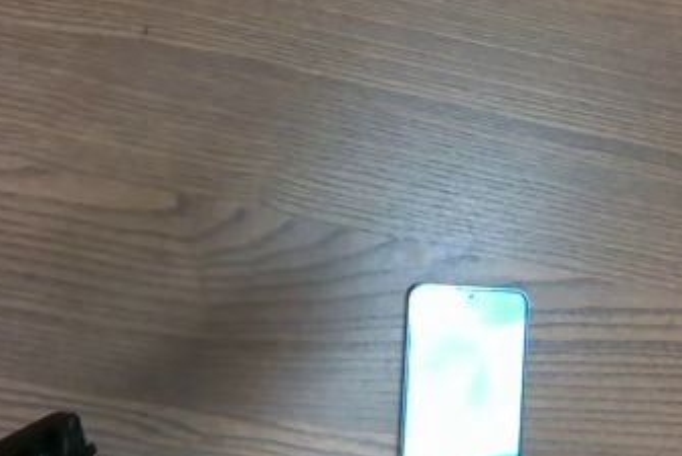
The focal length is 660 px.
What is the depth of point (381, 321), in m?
0.40
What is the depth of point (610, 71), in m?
0.44
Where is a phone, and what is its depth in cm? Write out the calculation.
Pixel: (468, 321)
Edges: (403, 414), (521, 420)
Size in the image = √((521 - 403)² + (420 - 414)²) = 118 px
Actual size ≈ 7.3 cm
Depth = focal length · actual size / size in the image = 660 · 7.3 / 118 = 40.8 cm
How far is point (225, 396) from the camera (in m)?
0.39
